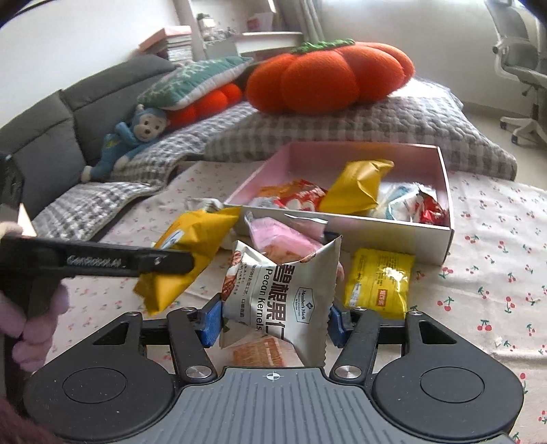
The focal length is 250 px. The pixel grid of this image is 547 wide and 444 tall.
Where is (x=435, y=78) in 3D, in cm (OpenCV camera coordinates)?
(129.4, -126.9, 145.6)

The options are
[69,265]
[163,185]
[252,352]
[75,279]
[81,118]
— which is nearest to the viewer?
[69,265]

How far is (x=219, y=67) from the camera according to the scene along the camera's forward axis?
0.693m

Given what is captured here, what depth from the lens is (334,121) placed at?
417 mm

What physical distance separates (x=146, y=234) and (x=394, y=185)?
1.275 feet

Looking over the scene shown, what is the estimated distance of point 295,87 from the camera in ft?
1.268

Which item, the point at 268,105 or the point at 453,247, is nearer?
the point at 453,247

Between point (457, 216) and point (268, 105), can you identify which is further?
point (268, 105)

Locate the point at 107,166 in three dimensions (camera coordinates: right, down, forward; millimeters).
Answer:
(-530, -219, 663)

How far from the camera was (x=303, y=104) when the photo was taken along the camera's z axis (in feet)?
1.324

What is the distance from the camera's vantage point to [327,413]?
4.3 centimetres

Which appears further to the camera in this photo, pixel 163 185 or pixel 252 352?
pixel 163 185

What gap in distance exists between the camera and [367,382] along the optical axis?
57mm

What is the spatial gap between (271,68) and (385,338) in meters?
0.503

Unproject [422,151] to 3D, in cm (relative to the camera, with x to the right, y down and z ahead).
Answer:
(21.8, -12.4, 31.4)

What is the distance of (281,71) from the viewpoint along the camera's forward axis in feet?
1.340

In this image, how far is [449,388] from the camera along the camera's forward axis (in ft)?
0.139

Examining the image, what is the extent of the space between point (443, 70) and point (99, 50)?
2.336 metres

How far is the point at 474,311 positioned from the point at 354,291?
0.372 ft

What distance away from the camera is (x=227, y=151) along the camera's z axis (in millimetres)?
517

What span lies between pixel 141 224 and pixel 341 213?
357 mm

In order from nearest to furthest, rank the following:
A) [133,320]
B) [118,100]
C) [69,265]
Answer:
1. [133,320]
2. [69,265]
3. [118,100]

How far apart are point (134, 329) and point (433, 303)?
0.215 m
